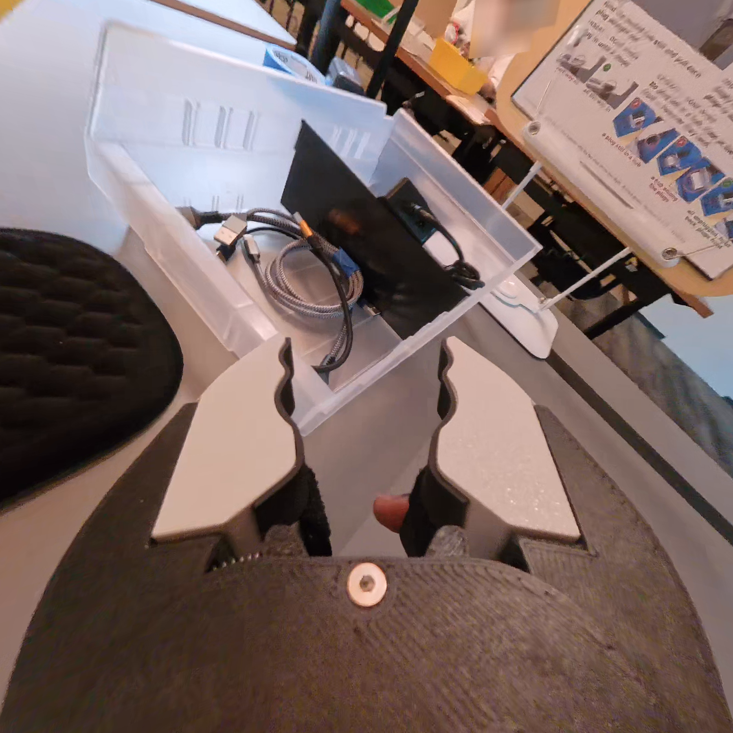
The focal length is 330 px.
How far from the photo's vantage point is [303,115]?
25.5 centimetres

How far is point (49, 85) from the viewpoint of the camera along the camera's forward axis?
24.9 centimetres

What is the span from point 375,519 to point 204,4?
729mm

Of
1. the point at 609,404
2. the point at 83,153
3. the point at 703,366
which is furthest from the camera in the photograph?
the point at 703,366

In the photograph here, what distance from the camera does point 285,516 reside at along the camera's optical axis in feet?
0.241

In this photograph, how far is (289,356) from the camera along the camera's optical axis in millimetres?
120

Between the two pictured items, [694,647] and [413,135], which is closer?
[694,647]

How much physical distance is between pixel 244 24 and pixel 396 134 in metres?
0.420

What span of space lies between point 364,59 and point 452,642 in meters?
2.222

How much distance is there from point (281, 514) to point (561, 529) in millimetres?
56

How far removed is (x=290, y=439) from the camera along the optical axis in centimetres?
8.0

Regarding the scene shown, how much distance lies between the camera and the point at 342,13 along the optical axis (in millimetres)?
1603

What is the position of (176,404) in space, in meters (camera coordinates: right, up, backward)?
(-0.101, -0.021, -0.174)

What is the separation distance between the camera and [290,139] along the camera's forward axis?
26.1 cm

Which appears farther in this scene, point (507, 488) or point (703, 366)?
point (703, 366)

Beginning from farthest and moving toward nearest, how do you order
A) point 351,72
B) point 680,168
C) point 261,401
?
point 351,72 → point 680,168 → point 261,401

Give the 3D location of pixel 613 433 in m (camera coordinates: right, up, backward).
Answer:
(0.307, -0.084, -0.411)

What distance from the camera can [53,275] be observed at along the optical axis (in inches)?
6.23

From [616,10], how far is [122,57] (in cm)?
42.8

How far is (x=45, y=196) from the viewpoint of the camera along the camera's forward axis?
0.199 metres

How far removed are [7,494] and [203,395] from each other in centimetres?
10.1

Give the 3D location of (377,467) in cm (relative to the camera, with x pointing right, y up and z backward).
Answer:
(0.7, -6.6, -21.6)

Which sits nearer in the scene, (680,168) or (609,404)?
(680,168)
